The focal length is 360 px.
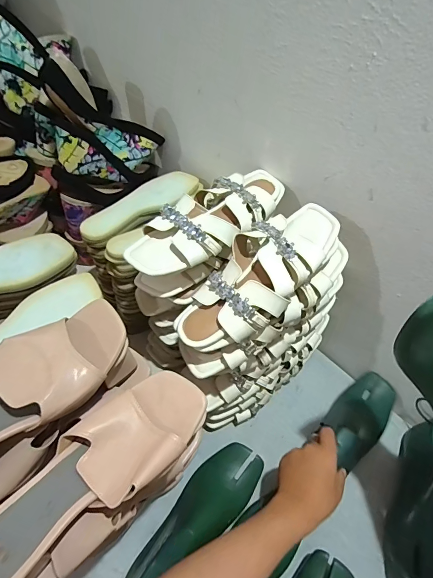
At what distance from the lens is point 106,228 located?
22.87 inches

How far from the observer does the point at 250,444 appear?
1.895 ft

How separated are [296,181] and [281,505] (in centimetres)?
42.2

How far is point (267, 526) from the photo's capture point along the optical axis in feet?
1.275

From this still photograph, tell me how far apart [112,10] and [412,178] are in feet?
1.902

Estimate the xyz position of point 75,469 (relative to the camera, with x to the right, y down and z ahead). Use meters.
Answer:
(-0.127, 0.162, 0.319)

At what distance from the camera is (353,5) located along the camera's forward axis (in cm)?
35.1

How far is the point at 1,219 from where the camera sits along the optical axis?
61.4 cm

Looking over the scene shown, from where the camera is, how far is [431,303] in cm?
30.7

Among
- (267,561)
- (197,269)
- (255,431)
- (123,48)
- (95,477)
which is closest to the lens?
(95,477)

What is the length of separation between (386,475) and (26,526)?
0.504m

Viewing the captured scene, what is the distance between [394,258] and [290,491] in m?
0.321

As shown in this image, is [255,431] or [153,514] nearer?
[153,514]

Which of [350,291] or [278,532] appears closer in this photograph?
[278,532]

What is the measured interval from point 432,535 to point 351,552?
0.109m

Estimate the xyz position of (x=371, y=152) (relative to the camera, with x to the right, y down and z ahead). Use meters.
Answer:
(0.183, -0.161, 0.418)

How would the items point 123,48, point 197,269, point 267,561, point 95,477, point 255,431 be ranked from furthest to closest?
1. point 123,48
2. point 255,431
3. point 197,269
4. point 267,561
5. point 95,477

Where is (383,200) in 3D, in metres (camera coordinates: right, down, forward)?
(0.206, -0.109, 0.438)

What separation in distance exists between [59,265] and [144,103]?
1.274ft

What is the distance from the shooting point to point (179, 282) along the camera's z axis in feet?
1.563

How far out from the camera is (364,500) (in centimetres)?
53.2

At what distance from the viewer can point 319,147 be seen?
0.465 meters

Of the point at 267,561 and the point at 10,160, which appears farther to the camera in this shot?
the point at 10,160
